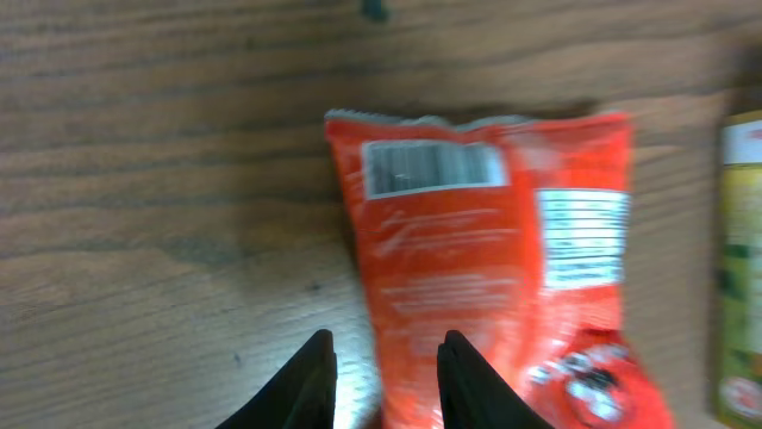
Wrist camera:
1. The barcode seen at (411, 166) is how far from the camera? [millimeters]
126 mm
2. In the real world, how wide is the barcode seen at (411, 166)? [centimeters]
1.7 cm
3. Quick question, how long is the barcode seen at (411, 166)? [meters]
0.045 m
